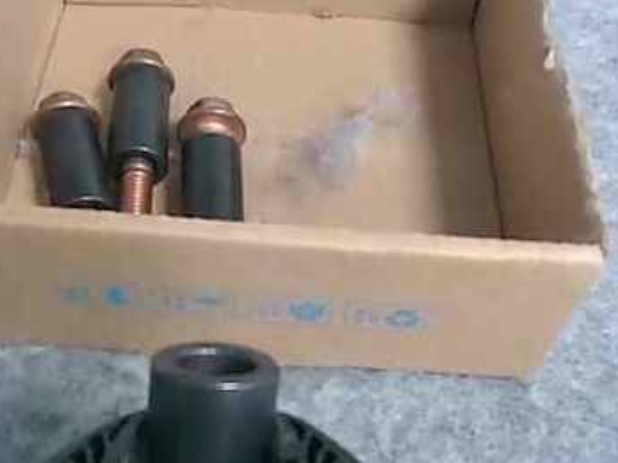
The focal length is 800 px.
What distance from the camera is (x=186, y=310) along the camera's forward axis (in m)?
0.19

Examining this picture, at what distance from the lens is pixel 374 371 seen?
0.676 feet

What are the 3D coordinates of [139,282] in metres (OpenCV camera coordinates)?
(-0.038, 0.011, 0.178)

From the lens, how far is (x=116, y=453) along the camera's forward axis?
110 millimetres

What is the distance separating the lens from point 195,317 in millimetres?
188

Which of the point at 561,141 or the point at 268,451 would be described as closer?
the point at 268,451

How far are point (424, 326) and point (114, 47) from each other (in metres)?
0.15

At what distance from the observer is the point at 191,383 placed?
0.11 meters

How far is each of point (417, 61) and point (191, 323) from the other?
0.14 meters

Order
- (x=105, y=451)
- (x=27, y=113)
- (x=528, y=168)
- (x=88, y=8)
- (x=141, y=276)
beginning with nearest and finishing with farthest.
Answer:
1. (x=105, y=451)
2. (x=141, y=276)
3. (x=528, y=168)
4. (x=27, y=113)
5. (x=88, y=8)

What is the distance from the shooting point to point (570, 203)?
19.5cm

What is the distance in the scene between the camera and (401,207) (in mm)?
243

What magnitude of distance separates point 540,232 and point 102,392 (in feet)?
0.39

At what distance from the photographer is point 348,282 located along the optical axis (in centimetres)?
17.6

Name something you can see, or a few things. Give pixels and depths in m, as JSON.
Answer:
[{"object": "dark sleeve", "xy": [214, 390], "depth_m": 0.111}]

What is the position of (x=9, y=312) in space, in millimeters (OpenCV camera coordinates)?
(-72, 20, 189)

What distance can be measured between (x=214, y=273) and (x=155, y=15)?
0.15m
